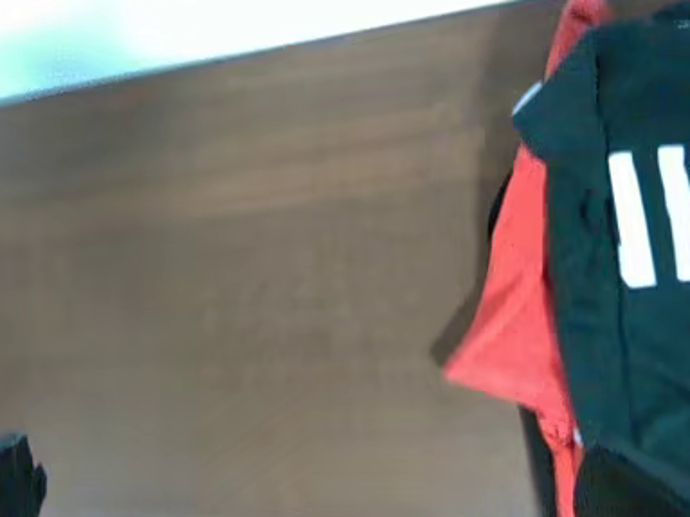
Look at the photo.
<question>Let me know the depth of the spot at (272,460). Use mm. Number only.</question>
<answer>432</answer>
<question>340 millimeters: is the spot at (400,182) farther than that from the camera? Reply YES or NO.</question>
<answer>YES</answer>
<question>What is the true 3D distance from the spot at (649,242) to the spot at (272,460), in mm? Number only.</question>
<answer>295</answer>
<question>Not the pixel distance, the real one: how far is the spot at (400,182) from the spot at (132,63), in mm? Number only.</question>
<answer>272</answer>
